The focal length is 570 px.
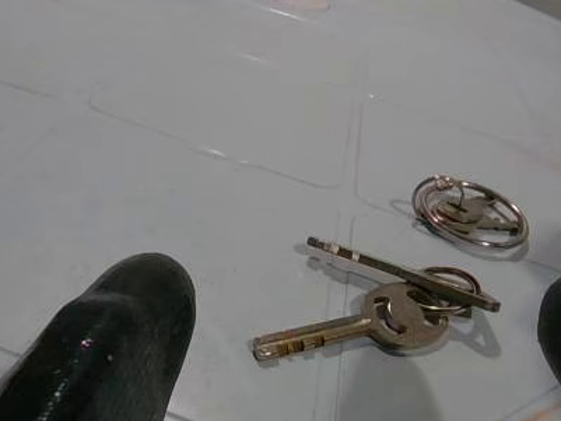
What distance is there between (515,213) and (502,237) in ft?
0.056

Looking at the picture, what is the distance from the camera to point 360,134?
26.2 centimetres

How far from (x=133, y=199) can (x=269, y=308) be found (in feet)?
0.205

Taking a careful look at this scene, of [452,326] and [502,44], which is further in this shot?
[502,44]

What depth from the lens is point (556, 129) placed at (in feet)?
1.066

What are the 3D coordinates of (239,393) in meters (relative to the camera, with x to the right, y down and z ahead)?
(-0.009, 0.042, 0.132)

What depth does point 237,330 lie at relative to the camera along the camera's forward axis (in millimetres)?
148

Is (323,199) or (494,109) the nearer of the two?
(323,199)

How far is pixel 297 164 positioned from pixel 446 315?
9.1cm

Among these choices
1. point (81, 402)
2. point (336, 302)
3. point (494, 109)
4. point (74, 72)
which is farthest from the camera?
point (494, 109)

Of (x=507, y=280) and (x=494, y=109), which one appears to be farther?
(x=494, y=109)

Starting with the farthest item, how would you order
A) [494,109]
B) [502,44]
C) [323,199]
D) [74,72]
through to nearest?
[502,44] > [494,109] > [74,72] > [323,199]

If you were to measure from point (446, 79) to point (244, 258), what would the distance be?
0.244 metres

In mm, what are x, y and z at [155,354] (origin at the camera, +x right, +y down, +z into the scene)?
(-18, 21, 84)

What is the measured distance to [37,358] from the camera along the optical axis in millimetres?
68

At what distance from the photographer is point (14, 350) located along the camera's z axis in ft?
0.436

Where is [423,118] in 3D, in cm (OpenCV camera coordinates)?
(7.5, -4.8, 29.6)

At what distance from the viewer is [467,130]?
0.293 metres

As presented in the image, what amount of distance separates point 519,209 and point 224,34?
20.4 cm

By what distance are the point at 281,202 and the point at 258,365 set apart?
7.6 centimetres

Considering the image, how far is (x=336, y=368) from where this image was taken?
0.467 feet

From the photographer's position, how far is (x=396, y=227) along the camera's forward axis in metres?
0.203

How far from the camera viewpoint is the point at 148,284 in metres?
0.087
